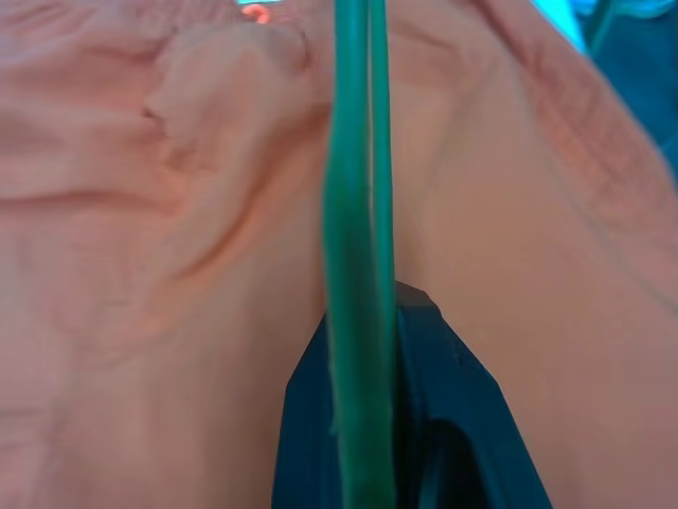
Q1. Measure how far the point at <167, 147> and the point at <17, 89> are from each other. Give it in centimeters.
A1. 7.2 centimeters

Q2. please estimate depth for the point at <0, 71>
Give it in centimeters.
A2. 17.3 centimeters

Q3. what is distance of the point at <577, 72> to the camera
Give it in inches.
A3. 6.4 inches

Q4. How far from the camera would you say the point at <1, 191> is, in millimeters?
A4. 169 millimeters

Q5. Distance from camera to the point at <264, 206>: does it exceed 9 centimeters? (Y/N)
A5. Y

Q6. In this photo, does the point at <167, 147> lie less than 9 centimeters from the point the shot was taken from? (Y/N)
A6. N

